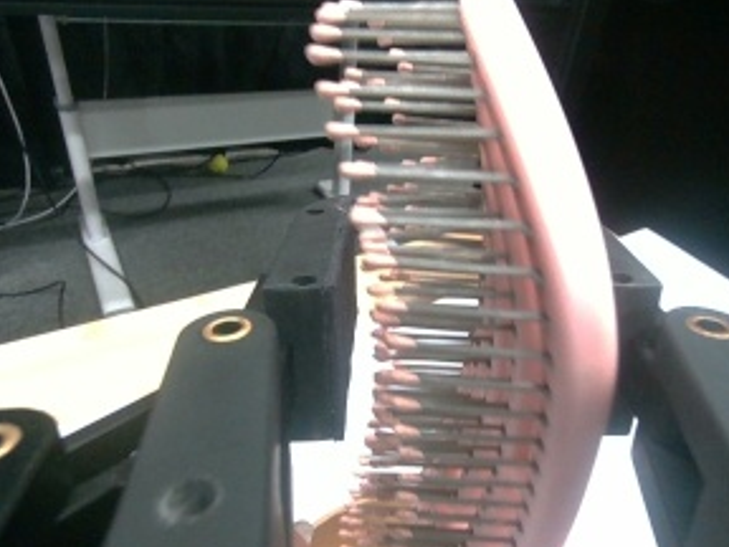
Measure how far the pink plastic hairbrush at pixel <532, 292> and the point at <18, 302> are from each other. 151.3cm
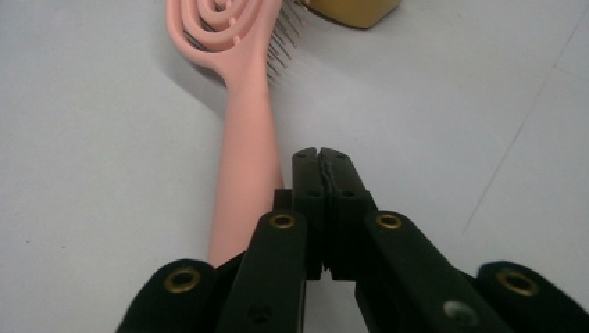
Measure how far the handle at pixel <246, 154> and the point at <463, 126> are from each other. 11.3cm
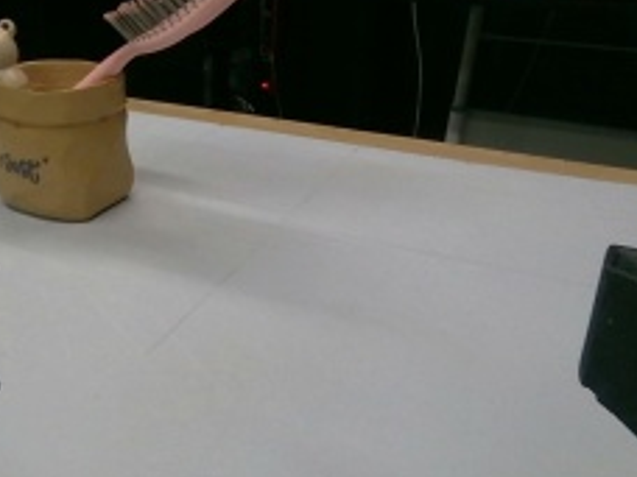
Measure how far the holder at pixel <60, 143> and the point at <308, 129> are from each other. 28.5cm
